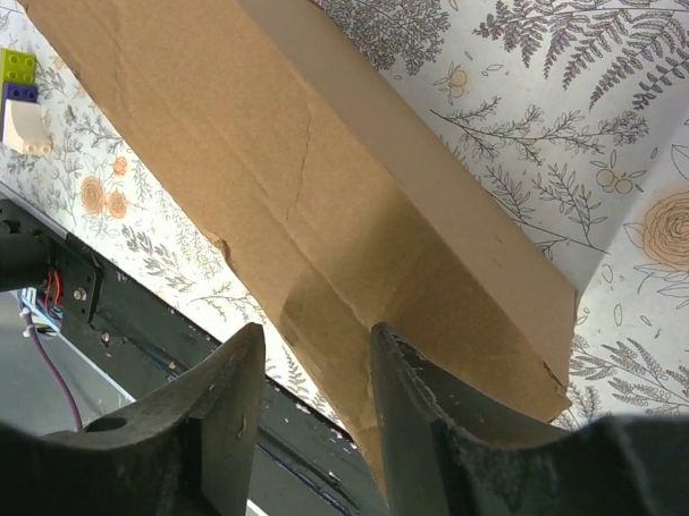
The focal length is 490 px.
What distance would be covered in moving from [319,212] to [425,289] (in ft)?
0.135

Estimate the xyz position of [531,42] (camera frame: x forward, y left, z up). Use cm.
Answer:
(29.1, -10.8, 12.5)

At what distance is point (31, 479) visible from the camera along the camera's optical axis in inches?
1.34

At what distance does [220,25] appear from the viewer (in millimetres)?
168

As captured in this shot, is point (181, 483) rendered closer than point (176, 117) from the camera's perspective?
Yes

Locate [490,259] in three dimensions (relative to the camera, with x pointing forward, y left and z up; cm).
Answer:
(17.2, -5.0, 0.0)

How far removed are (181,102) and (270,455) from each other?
13.39 inches

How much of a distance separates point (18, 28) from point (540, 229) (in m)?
0.578

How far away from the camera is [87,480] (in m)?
0.042

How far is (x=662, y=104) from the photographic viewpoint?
0.872 feet

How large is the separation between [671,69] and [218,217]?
0.247 m

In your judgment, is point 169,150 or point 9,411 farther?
point 9,411

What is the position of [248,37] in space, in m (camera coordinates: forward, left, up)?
(0.164, 0.033, 0.074)

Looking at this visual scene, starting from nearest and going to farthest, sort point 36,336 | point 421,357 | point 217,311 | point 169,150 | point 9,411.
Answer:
point 421,357 < point 169,150 < point 217,311 < point 36,336 < point 9,411

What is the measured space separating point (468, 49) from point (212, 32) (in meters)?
0.192

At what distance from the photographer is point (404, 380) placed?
0.093 meters

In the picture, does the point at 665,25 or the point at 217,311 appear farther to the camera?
the point at 217,311

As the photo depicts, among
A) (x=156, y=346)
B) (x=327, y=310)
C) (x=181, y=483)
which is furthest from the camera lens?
(x=156, y=346)

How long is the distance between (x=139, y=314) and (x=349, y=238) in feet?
1.312

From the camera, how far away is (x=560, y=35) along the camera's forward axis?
0.930 feet

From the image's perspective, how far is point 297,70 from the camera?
0.158 metres

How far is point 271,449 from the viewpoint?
42.5 cm

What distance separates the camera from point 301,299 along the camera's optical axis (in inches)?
6.32
